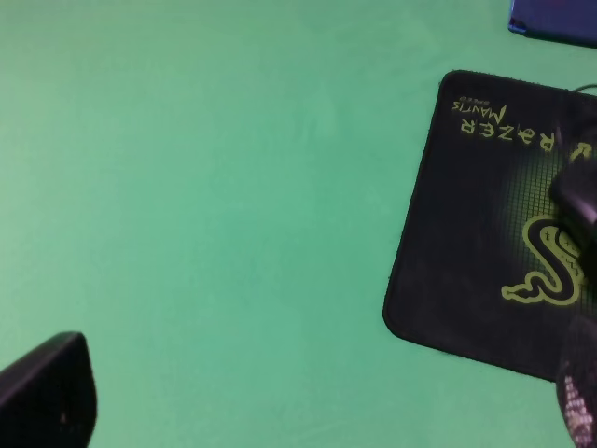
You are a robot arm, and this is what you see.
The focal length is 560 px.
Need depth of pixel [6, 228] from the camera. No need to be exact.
41 cm
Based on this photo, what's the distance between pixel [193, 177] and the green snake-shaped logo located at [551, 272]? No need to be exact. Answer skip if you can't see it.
26 cm
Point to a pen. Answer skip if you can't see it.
skip
